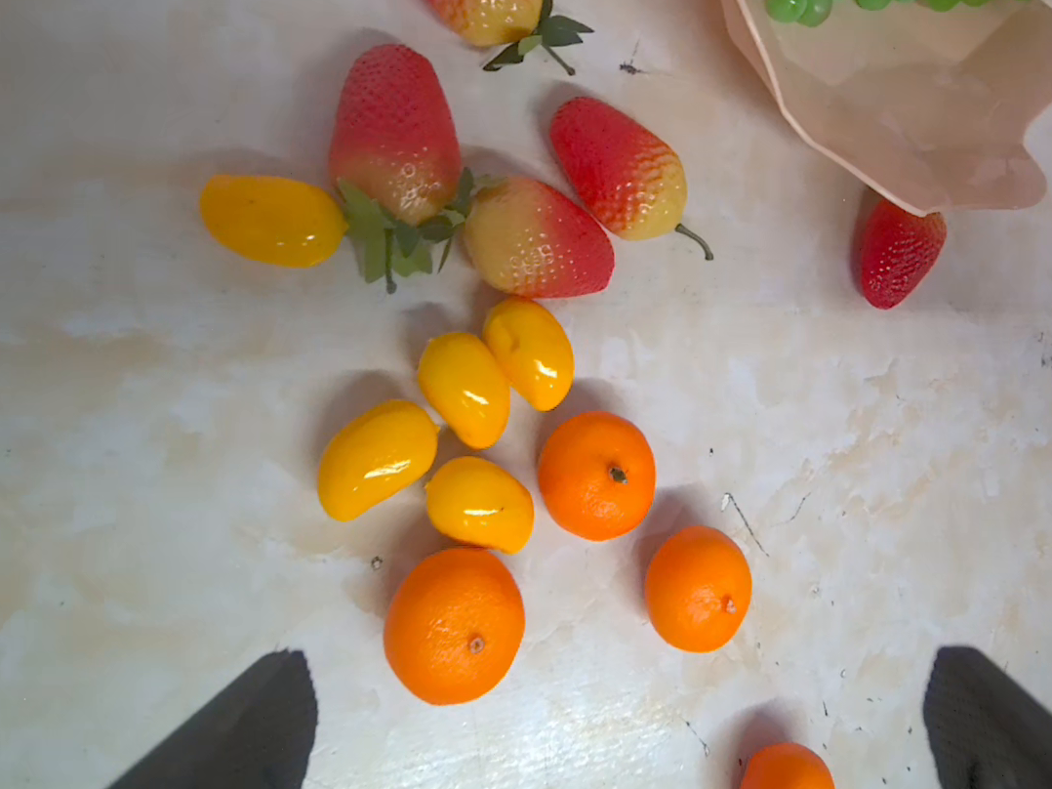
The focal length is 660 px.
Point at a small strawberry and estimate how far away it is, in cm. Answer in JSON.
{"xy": [620, 165], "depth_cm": 24.0}
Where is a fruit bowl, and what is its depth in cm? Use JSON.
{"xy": [912, 92], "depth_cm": 35.0}
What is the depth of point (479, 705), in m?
0.222
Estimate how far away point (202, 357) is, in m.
0.193
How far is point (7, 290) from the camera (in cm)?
17.4
